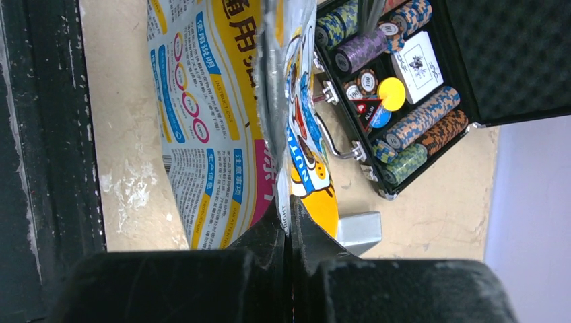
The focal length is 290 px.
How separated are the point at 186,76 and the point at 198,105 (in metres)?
0.021

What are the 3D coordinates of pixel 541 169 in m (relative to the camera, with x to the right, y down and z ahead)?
(0.484, 0.007, 0.558)

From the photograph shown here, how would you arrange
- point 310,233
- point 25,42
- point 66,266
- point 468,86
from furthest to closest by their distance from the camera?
point 468,86 > point 66,266 > point 25,42 > point 310,233

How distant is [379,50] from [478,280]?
0.414m

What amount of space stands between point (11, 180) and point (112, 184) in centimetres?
8.8

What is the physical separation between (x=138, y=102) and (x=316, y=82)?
0.229 metres

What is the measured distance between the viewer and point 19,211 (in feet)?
0.982

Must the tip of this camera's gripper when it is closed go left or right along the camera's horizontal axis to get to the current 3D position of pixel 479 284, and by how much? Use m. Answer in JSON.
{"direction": "right", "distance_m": 0.023}

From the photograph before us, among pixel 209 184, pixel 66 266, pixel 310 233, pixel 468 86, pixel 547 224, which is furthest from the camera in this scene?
pixel 547 224

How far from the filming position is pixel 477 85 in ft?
1.554

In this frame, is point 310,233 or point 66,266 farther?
point 66,266

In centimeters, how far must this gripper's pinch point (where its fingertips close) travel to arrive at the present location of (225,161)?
5.5

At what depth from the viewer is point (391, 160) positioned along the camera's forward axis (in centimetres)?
43.9

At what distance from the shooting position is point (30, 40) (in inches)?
11.18

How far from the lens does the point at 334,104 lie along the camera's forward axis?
0.418 metres

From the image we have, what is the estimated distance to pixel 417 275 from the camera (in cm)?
3.2

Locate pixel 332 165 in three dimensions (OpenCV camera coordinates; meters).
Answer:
(0.064, -0.001, 0.447)

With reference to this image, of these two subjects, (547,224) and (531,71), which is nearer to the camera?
(531,71)

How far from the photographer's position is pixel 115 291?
0.031m

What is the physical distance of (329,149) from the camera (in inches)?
17.16

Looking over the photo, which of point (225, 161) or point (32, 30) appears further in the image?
point (32, 30)

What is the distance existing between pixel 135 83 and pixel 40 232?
7.56 inches

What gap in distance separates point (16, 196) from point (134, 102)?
15.0 cm

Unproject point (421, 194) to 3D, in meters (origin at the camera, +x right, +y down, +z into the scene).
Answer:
(0.240, 0.052, 0.534)

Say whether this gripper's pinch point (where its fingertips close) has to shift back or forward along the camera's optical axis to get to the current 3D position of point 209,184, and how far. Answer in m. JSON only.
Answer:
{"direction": "forward", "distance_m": 0.042}

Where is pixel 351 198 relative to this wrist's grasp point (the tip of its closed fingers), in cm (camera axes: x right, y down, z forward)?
(9.9, 2.8, 32.4)

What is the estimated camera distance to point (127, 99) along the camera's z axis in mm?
328
